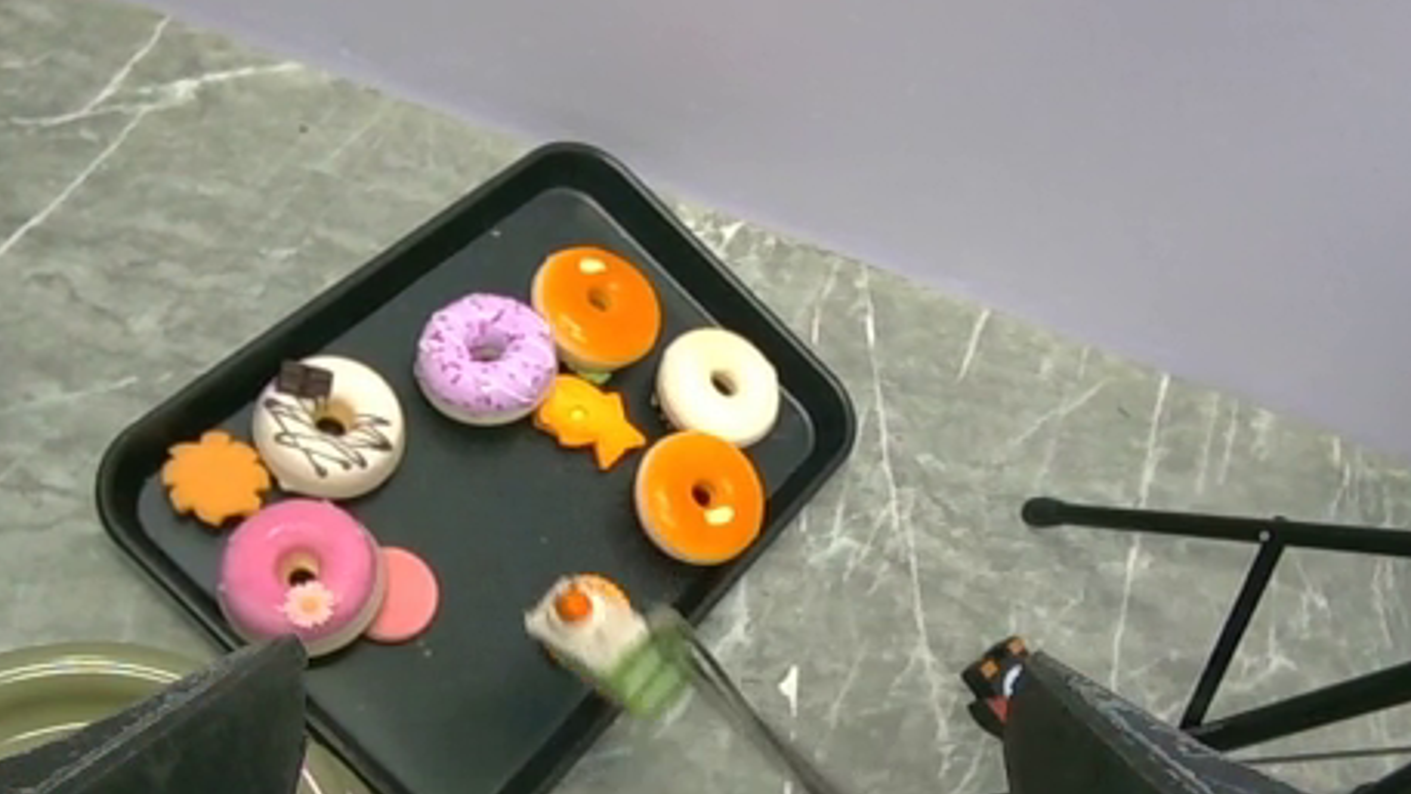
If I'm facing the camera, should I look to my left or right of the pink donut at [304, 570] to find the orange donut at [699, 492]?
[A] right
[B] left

B

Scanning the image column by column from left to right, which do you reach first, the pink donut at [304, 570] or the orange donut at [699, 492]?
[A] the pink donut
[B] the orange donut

A

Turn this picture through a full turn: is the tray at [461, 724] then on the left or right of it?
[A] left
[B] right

A

